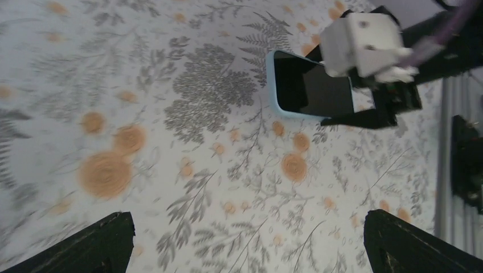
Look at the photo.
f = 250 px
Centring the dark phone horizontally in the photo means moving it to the left.
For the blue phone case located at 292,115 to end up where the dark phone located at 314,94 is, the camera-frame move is 30 mm right, 27 mm up and 21 mm forward.
